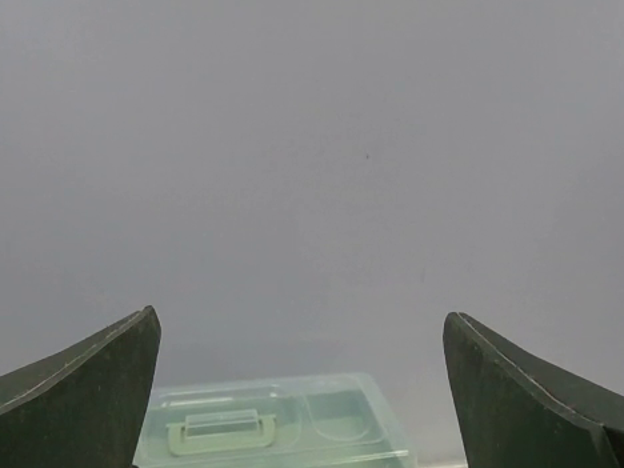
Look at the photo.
Tell me the distance between the camera and the spot at pixel [236, 459]. No need to be exact. about 52 cm
The spot at pixel [352, 362]: less than 45 cm from camera? no
What's the depth to the spot at pixel [168, 92]? No need to be exact. about 64 cm
